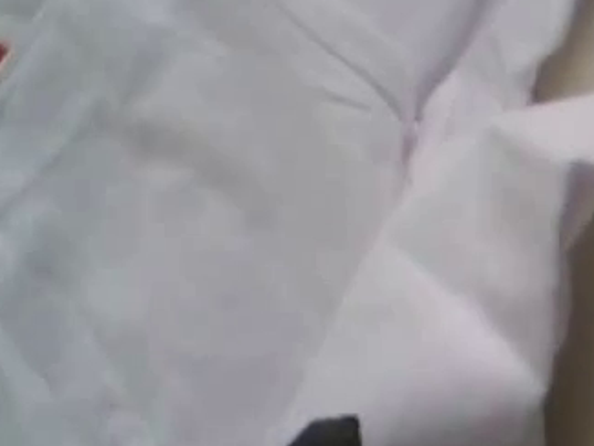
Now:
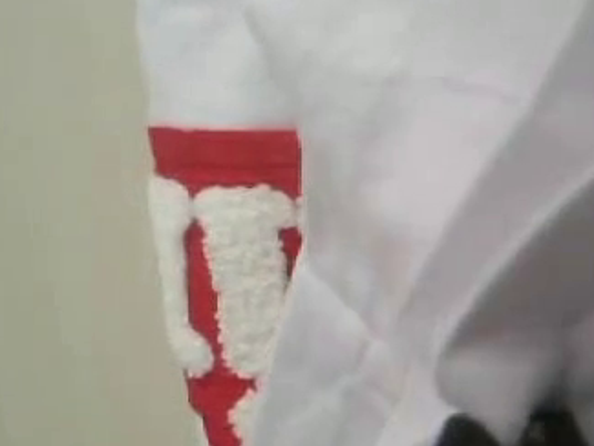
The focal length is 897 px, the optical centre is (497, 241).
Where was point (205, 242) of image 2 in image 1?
out of view
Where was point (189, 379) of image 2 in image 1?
out of view
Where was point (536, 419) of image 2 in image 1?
on the gripper
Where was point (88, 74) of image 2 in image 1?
out of view
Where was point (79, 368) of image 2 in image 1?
out of view
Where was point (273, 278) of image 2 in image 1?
out of view
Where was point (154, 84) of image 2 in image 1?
out of view
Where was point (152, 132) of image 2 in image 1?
out of view
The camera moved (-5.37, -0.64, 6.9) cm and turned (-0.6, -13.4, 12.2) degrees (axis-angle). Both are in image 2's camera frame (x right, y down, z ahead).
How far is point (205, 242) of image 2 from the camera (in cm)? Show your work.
Match in image 1: out of view, so can't triangulate
Estimated depth ≈ 20.1 cm
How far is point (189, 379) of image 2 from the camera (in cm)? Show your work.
Match in image 1: out of view, so can't triangulate
Estimated depth ≈ 21.5 cm
